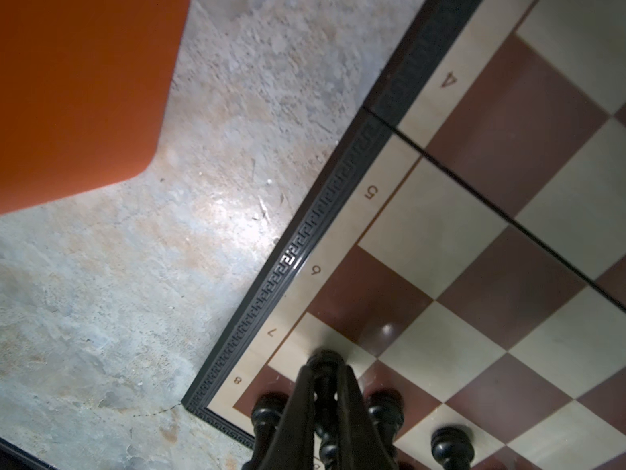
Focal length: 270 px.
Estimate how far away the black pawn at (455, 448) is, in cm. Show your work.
Physical span ≈ 1.6 cm
Endpoints: (431, 448), (473, 448)
Apparent span = 473 − 431 = 42 px
Distance = focal length × physical span ÷ apparent span = 270 × 1.6 ÷ 42 = 10.3 cm
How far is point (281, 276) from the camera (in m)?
0.094
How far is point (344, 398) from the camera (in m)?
0.076
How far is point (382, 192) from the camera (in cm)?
8.0
